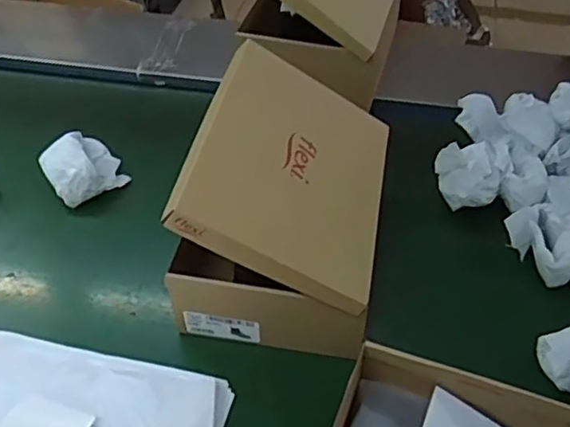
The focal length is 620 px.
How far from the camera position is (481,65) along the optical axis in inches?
47.05

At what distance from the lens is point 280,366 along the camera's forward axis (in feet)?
2.672

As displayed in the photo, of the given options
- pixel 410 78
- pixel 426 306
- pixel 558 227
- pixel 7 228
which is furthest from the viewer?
pixel 410 78

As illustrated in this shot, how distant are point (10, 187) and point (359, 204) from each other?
0.602m

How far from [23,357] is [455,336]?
71.2cm

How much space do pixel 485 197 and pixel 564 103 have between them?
9.11 inches

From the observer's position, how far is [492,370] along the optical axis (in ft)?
3.516

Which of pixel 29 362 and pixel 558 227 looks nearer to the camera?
pixel 29 362

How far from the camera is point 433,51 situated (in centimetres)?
127.4

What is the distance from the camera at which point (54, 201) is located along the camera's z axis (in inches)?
40.49

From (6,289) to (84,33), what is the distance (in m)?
0.906

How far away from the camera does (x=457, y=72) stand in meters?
1.237

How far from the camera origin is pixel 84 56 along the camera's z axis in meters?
1.637

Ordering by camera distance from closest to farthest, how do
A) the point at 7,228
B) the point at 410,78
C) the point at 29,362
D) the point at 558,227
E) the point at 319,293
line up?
the point at 319,293
the point at 29,362
the point at 558,227
the point at 7,228
the point at 410,78

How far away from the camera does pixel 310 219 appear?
786 millimetres

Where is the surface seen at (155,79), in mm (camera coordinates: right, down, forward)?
(-261, -272, 1267)

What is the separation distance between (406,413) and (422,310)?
0.501 metres

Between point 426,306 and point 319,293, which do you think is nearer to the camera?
point 319,293

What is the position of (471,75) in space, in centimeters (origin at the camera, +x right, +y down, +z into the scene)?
(36.9, -27.4, 121.2)

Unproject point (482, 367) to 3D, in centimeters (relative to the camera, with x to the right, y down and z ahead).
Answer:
(35.1, 27.4, 108.5)

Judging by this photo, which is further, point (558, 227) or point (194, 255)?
point (558, 227)

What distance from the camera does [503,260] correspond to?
950 millimetres

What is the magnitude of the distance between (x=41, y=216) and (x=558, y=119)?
34.50 inches
